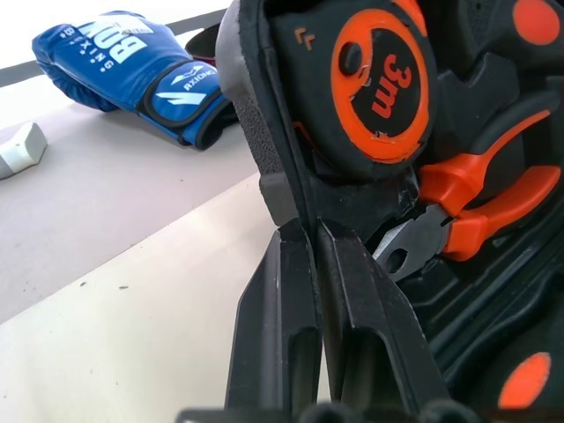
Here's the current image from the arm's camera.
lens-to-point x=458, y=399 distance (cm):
12.4
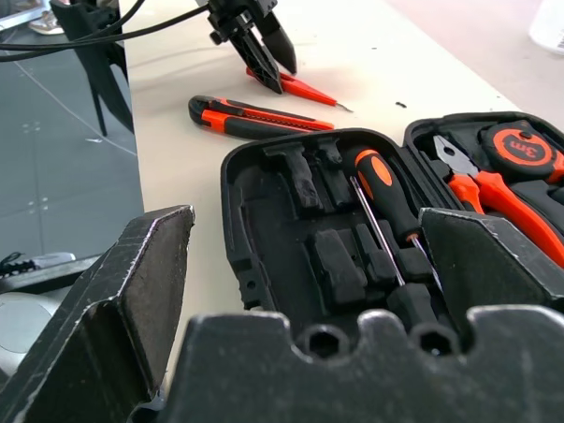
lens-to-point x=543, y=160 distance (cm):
28.5
